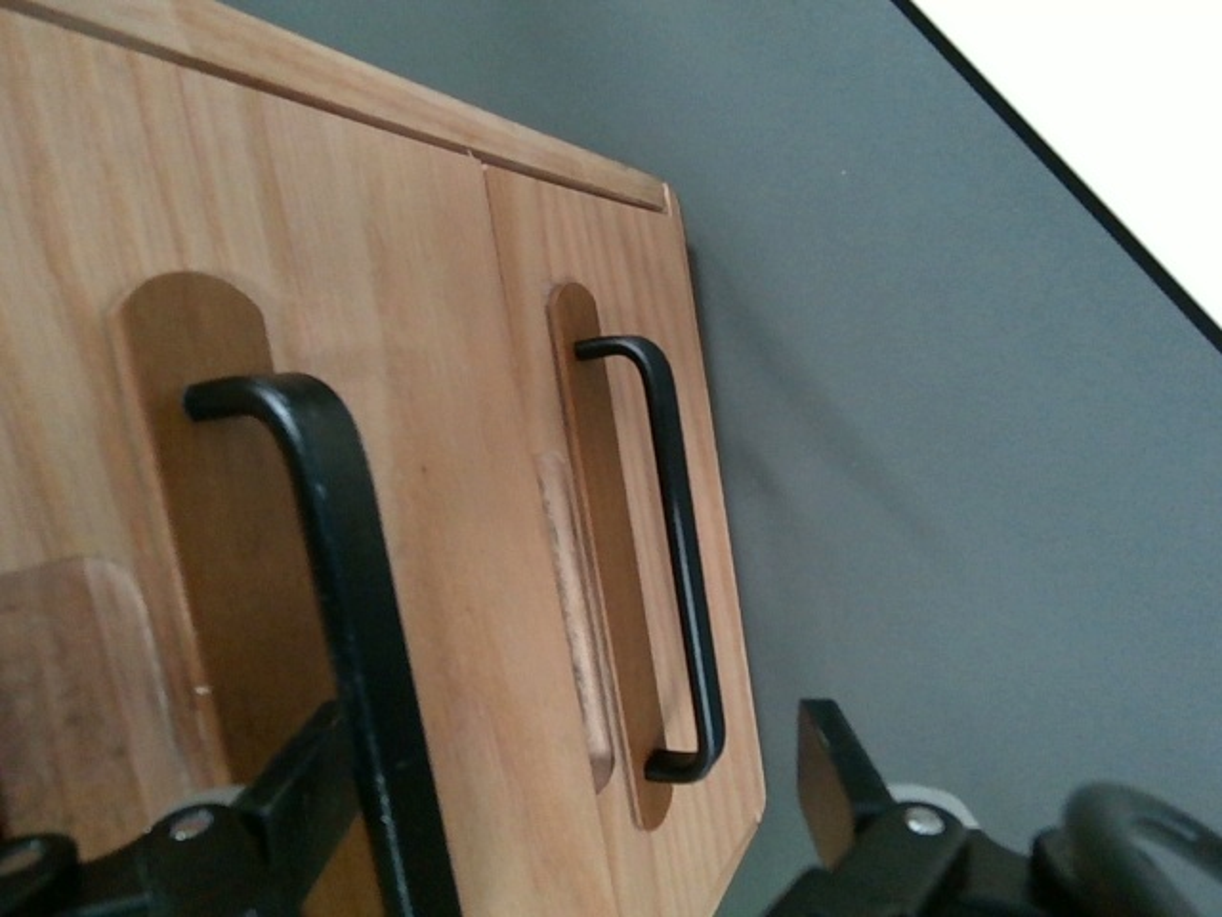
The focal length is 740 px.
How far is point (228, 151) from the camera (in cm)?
15.5
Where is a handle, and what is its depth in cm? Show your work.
Location: (308, 419)
Edge pixels: (254, 377), (450, 864)
Apparent size = √((450 − 254)² + (864 − 377)²) = 525 px
Physical size ≈ 9.9 cm
Depth = focal length × physical size / apparent size = 740 × 9.9 / 525 = 14.0 cm
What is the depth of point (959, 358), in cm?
33.0
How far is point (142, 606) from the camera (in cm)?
12.9
